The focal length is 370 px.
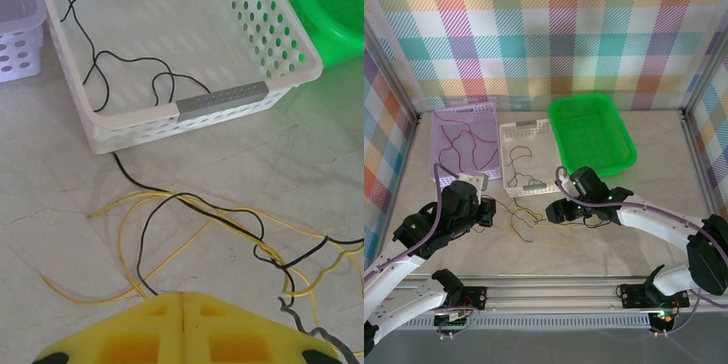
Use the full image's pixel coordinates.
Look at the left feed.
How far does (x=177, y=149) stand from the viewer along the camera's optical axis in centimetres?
34.9

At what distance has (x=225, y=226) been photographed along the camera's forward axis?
0.34 m

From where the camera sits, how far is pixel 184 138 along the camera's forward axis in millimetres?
354

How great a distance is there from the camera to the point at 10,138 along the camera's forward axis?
12.27 inches

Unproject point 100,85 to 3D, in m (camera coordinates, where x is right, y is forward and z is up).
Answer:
(-0.077, 0.345, 0.091)

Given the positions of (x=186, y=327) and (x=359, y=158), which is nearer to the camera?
(x=186, y=327)

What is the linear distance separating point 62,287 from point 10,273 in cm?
4.1

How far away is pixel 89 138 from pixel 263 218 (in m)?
0.17

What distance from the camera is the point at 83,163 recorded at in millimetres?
321

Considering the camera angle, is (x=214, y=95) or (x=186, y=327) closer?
(x=186, y=327)

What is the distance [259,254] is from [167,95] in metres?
0.17

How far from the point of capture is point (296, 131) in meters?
0.39

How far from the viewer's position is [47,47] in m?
0.34

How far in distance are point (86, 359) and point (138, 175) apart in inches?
10.69

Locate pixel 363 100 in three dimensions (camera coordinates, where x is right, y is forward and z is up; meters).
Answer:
(0.213, 0.430, 0.096)

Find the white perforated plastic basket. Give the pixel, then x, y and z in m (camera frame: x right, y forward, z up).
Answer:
[194,112], at (0.009, 0.274, 0.051)

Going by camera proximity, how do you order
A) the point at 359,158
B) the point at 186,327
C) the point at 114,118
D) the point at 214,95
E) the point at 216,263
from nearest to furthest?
the point at 186,327 → the point at 114,118 → the point at 214,95 → the point at 216,263 → the point at 359,158

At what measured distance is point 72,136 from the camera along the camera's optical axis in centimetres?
32.6
